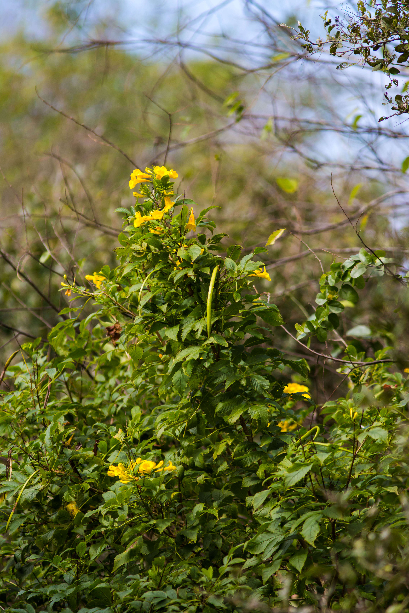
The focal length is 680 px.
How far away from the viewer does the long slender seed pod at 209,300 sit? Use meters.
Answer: 1.317 meters or so.
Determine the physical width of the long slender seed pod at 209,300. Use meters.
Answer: My estimate is 0.007 meters.
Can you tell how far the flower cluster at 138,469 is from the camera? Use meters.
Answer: Depth: 1.358 meters.
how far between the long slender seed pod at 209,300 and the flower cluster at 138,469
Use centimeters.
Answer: roughly 37.0 centimeters
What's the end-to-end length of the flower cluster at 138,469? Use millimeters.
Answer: Roughly 136 millimeters at its longest.
